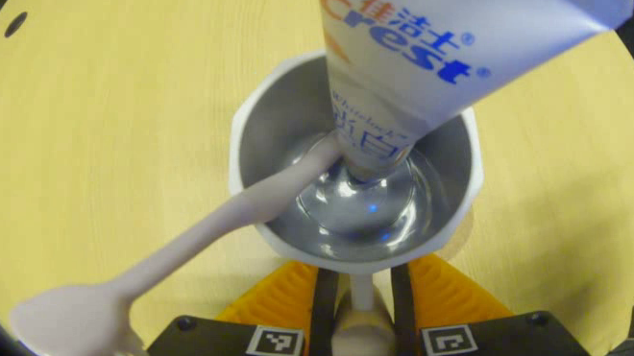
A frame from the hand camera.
what depth is point (462, 23) at
Measure in millimetres. Number only.
Answer:
35
Point (238, 53) or point (402, 310): which one is nearer the camera?
Answer:
point (402, 310)
Would point (176, 18) be farther from the viewpoint than point (220, 253)? Answer yes or no.
Answer:
Yes.
What's the length of the vector from the pale wooden desktop at (105, 83) to point (402, 310)? Measure in millimetres. Number only.
Answer:
357
So how far away from us is point (170, 233) in this picture? Measure in millimetres. Number only.
Answer:
244
Looking at this photo, what's the depth of the pale wooden desktop at (105, 83)? Measure in millimetres. Number only.
Answer:
270
Estimate the distance from the camera to point (564, 72). Measure in millimetres. Number only.
Answer:
304
